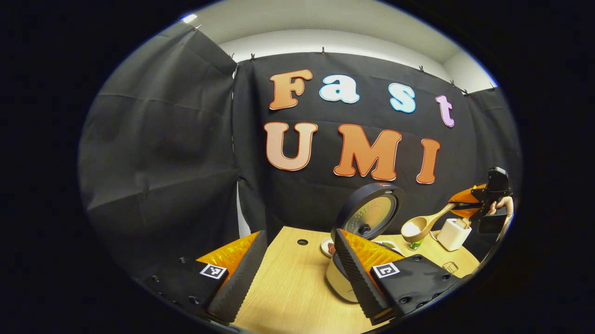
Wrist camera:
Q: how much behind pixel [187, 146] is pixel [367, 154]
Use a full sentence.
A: Taking pixel [187, 146] as the reference, pixel [367, 154] is farther away by 0.189 m.
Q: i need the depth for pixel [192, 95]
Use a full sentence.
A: Judging by eye, pixel [192, 95] is 0.522 m from the camera.
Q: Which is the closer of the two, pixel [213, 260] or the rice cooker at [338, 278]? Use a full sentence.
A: Pixel [213, 260] and the rice cooker at [338, 278] differ in depth, and the closer of them is pixel [213, 260].
